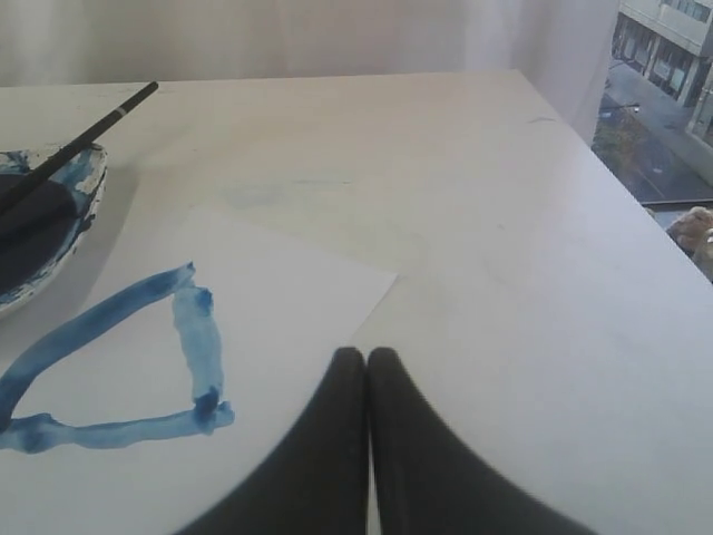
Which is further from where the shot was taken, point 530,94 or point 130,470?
point 530,94

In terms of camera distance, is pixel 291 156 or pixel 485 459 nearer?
pixel 485 459

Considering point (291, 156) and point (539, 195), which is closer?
point (539, 195)

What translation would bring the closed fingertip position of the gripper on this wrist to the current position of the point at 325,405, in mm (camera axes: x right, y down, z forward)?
(-6, -7, -28)

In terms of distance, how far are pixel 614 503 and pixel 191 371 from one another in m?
0.222

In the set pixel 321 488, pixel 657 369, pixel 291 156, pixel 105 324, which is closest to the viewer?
pixel 321 488

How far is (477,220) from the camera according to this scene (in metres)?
0.432

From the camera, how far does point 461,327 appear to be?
1.103 ft

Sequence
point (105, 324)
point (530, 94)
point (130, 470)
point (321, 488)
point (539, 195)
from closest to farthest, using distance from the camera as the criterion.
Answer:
point (321, 488), point (130, 470), point (105, 324), point (539, 195), point (530, 94)

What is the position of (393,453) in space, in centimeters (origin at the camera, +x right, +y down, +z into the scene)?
(0.5, 2.9, 7.8)

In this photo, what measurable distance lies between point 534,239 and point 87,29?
0.653m

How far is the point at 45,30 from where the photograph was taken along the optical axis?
29.20 inches

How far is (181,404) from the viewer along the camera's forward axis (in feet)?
0.964

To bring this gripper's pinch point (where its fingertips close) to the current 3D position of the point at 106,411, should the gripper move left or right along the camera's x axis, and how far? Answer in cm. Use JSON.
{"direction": "left", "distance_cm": 13.2}

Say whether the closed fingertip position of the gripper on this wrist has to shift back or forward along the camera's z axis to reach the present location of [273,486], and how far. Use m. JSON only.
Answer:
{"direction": "back", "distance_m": 0.050}

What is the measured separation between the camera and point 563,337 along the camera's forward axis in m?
0.328

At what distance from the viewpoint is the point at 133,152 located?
536 millimetres

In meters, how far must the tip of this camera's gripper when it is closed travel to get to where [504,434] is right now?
0.182

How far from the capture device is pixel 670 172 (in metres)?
2.119

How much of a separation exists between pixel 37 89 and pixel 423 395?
63.6cm

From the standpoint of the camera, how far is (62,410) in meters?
0.291

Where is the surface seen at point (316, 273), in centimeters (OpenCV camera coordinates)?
(-2.6, 2.0, 38.0)

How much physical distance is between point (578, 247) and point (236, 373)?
0.840 ft

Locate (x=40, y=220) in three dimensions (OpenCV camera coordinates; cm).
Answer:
(-24.3, -1.9, 42.9)

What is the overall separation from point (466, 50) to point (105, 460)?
67.2 centimetres

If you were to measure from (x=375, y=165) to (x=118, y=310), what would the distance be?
257 millimetres

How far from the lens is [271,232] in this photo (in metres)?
0.422
